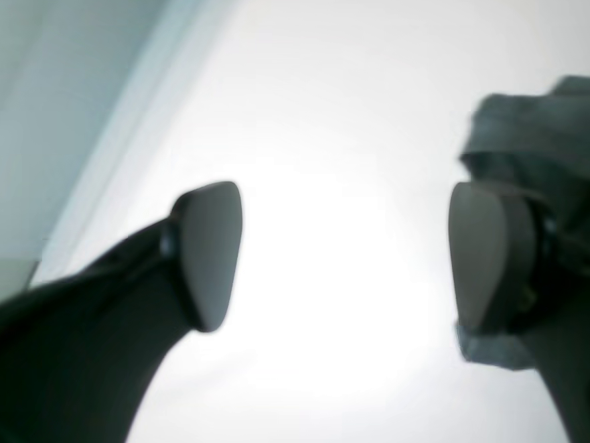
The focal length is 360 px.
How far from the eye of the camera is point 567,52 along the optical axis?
184 mm

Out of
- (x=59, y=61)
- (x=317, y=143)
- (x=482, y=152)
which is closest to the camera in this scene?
(x=482, y=152)

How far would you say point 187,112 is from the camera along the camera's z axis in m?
0.392

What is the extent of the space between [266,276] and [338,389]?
0.338 ft

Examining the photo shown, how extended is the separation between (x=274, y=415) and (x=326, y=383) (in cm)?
5.5

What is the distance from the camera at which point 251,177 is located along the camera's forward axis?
0.325 meters

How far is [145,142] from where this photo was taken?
434mm

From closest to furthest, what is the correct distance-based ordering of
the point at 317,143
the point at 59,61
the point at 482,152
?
the point at 482,152 → the point at 317,143 → the point at 59,61

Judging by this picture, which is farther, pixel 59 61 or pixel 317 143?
pixel 59 61

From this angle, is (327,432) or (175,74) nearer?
(327,432)

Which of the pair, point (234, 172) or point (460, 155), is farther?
point (234, 172)

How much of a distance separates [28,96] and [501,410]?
19.74 inches

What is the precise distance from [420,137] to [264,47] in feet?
0.593

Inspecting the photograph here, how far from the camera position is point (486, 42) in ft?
0.698

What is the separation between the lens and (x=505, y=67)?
203 millimetres

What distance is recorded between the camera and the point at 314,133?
288 mm

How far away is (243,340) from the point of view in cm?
30.7

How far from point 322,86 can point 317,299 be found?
0.166 meters

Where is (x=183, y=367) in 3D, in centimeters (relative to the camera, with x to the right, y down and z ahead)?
(-10.0, 13.4, 34.8)

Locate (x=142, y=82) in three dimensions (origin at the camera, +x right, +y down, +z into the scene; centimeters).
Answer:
(-17.2, -16.0, 45.2)

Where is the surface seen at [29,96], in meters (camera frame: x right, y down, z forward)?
(-0.267, -0.128, 0.414)

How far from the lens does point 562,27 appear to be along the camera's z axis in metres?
0.186

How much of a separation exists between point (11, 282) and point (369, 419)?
51.3 centimetres
